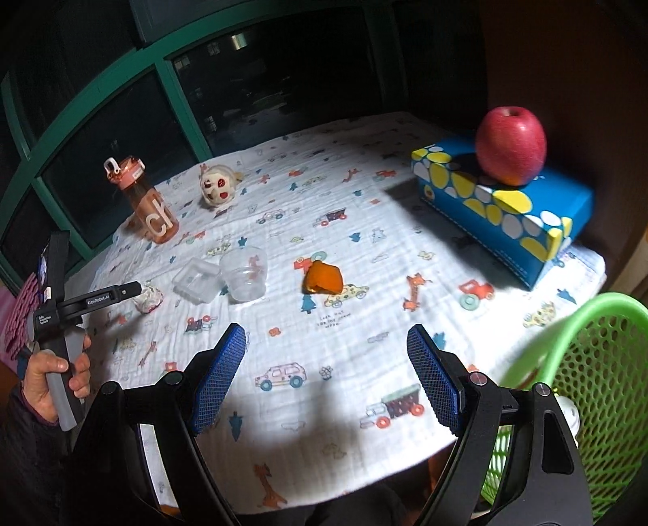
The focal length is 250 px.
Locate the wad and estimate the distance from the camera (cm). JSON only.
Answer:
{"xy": [149, 298], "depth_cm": 33.1}

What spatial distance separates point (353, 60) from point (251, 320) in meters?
0.758

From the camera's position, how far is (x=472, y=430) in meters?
0.047

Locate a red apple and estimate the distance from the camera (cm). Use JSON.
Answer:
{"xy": [510, 146], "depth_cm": 16.9}

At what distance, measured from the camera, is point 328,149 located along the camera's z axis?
1.931 ft

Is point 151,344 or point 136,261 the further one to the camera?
point 136,261

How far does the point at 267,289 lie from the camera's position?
323 mm

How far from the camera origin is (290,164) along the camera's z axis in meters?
0.576

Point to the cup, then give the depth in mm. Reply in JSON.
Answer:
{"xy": [244, 273], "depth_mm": 338}

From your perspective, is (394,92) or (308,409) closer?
(308,409)

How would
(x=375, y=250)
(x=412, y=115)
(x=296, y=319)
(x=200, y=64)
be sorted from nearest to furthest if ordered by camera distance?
(x=296, y=319) → (x=375, y=250) → (x=200, y=64) → (x=412, y=115)

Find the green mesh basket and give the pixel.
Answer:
[587, 364]

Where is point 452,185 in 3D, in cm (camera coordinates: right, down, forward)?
(15.0, -9.0, 25.9)

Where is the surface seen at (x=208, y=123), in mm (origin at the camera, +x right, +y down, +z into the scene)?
(-335, -394, 576)

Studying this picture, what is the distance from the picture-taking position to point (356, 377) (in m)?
0.213

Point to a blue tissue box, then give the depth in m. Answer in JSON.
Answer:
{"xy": [502, 206], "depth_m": 0.198}

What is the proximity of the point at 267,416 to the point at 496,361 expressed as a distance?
0.725 feet

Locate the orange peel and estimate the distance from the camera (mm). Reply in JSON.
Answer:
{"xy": [323, 278], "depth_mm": 286}

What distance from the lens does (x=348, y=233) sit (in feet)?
1.162

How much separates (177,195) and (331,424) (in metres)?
0.723

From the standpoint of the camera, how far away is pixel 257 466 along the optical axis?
16.6 cm

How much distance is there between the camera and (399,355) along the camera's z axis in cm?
21.5

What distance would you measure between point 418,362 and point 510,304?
0.187 m
